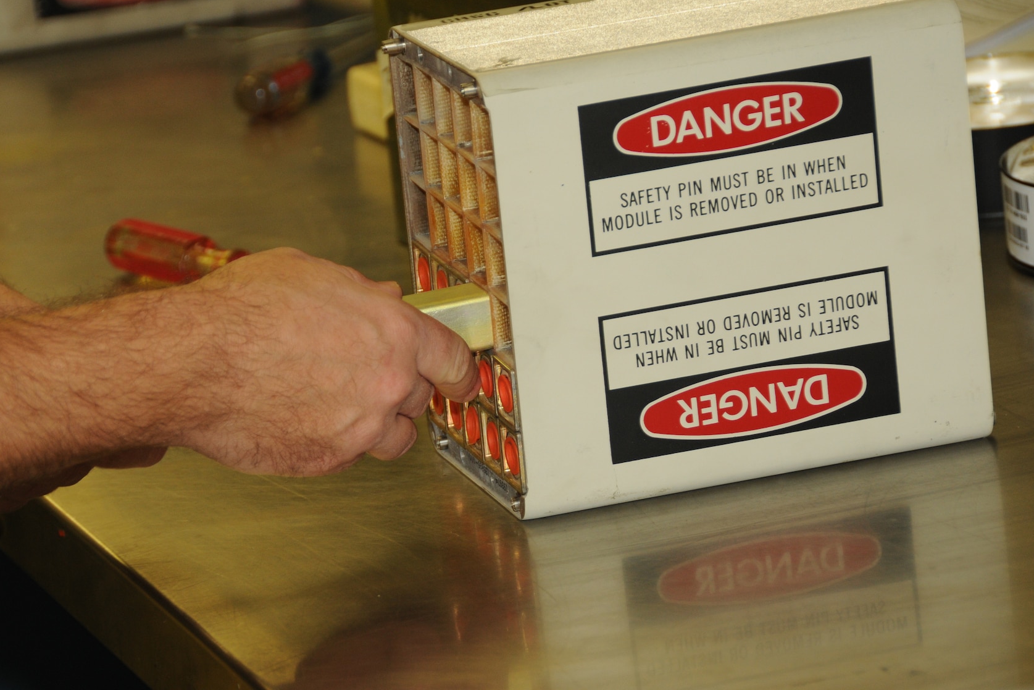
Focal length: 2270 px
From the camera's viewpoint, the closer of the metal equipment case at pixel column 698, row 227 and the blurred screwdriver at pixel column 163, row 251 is the metal equipment case.
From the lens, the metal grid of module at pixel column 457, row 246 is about 32.3 inches away.
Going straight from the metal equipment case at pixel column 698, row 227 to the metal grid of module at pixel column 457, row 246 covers 3.6 inches.
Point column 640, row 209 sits 30.5 inches from the camera.
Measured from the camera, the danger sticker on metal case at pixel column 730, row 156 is 30.7 inches away.
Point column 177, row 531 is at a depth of 32.6 inches.
